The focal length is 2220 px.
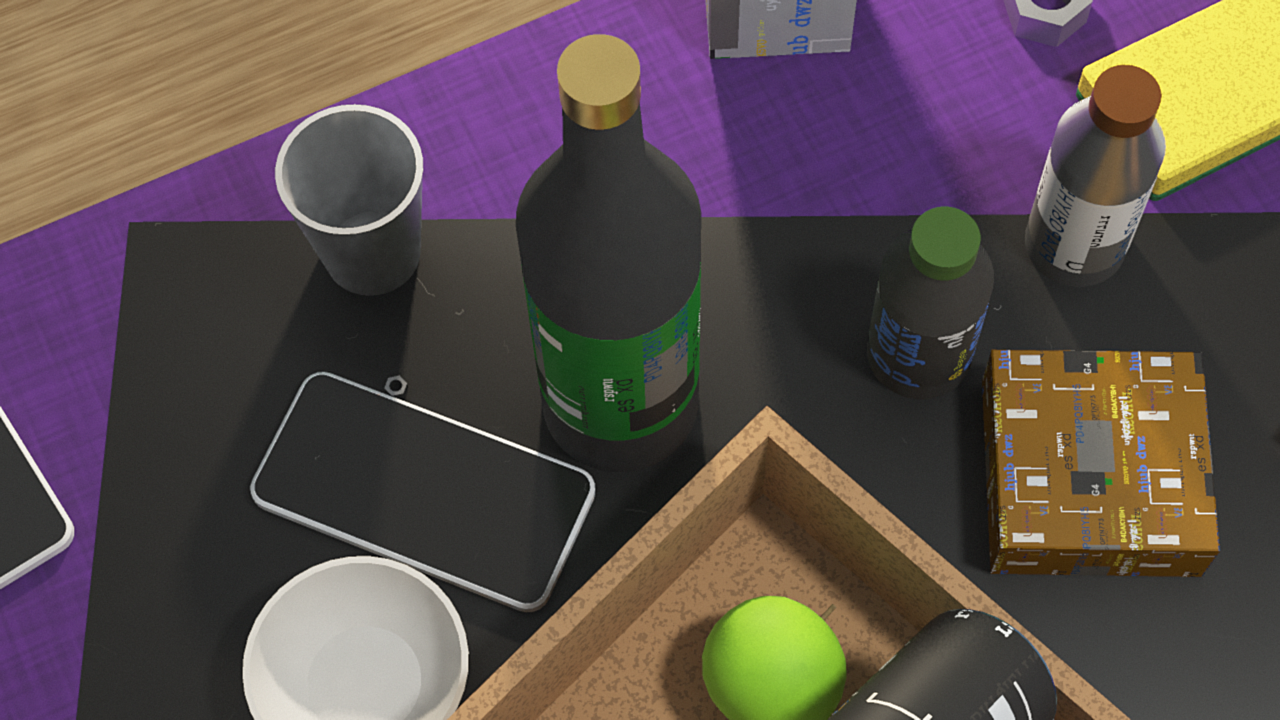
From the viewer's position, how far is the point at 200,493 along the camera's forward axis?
1059 millimetres

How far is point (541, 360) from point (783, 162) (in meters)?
0.209

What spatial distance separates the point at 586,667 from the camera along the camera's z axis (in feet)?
3.328

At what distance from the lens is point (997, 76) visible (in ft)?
3.761

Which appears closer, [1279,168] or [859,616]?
[859,616]

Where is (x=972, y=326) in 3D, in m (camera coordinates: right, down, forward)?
(0.151, -0.015, 1.010)

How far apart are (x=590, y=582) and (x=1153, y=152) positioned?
319mm

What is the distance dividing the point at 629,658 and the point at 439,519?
111mm

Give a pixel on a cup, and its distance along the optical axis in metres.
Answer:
[353, 190], 1.098 metres

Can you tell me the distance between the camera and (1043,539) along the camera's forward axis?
100.2 cm

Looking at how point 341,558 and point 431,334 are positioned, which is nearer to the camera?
point 341,558

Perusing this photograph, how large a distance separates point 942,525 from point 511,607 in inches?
8.11

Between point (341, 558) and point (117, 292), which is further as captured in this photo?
point (117, 292)

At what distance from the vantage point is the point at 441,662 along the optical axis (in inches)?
39.75

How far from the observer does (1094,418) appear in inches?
40.39

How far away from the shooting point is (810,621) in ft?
3.170

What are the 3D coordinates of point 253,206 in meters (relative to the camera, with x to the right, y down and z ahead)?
(-0.195, -0.078, 1.123)

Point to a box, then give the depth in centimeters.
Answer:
(1098,463), 101.7 centimeters

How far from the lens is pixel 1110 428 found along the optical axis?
40.30 inches
